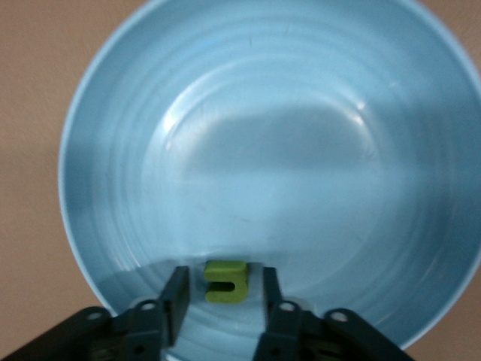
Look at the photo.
depth from camera for the blue plate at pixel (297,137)
Give it in centimetres.
The depth is 15 centimetres.
Is the blue plate left or right of the gripper, and by how much? Give it in centimetres.
Estimate: 4 centimetres right.
